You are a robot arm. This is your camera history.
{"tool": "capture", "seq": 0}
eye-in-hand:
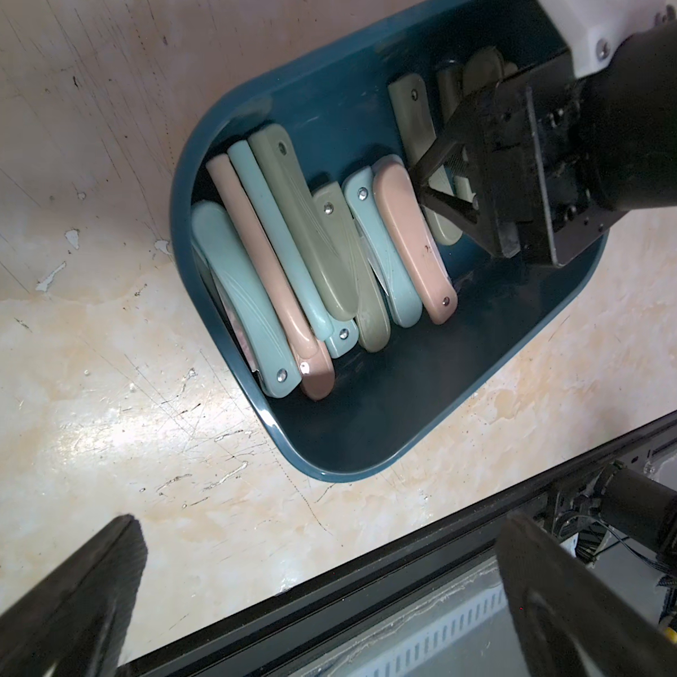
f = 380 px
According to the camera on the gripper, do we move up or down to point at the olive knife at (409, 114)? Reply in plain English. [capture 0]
It's up.
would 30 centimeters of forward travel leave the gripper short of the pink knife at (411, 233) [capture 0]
No.
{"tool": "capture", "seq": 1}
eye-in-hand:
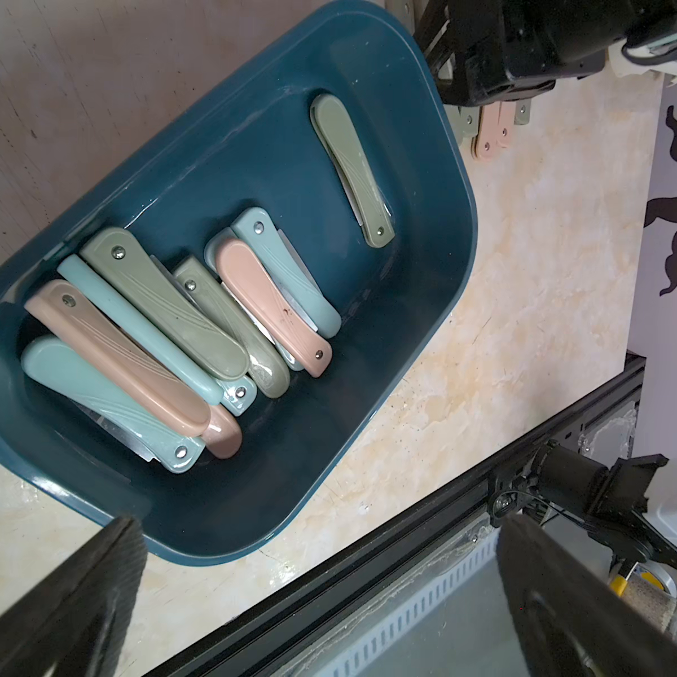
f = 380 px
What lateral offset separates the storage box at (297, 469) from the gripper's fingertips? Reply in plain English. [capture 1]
Best guess: 0.9 centimeters to the left.
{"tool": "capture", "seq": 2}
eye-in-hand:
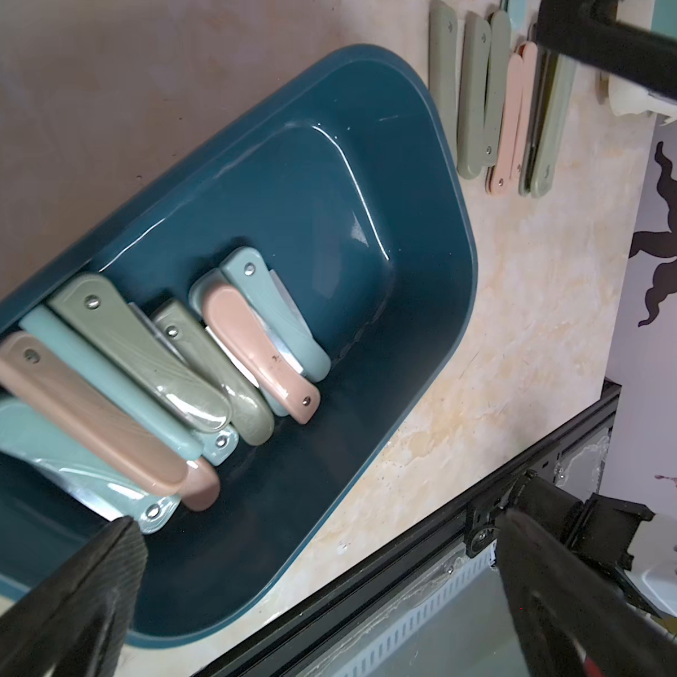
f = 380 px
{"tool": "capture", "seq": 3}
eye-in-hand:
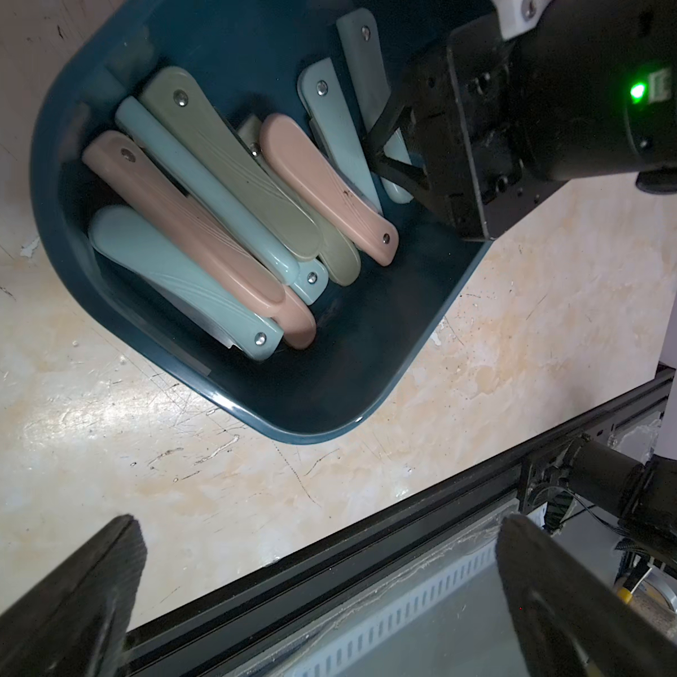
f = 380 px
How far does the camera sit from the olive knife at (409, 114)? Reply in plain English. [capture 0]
I'd say 21.5 centimeters.
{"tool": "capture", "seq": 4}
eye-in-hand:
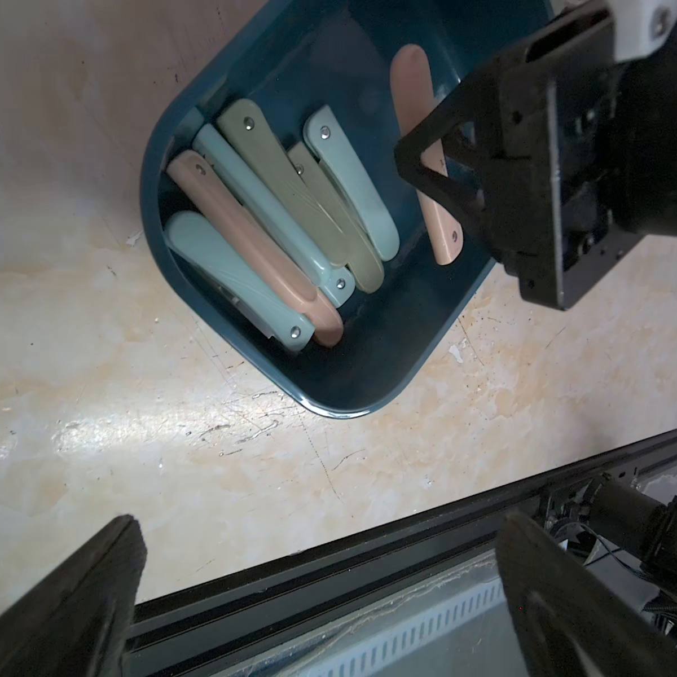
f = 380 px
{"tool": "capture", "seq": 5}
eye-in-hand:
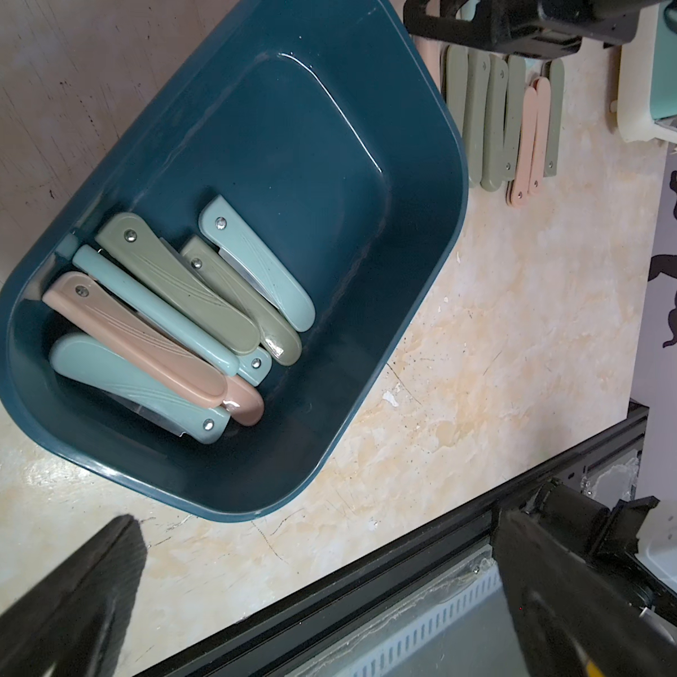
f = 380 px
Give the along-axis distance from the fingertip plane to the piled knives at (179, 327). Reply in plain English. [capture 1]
Estimated 10.3 centimeters.
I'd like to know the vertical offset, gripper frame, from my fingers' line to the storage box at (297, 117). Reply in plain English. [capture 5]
A correction of 9.1 centimeters up.
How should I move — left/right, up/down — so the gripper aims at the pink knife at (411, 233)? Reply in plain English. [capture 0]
5.6 centimeters to the right and 3.6 centimeters up.
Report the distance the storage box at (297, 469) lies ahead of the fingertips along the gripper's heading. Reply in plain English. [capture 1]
The storage box at (297, 469): 8.7 centimeters.
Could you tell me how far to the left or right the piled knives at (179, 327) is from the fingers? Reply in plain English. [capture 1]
Best guess: 6.5 centimeters to the left.
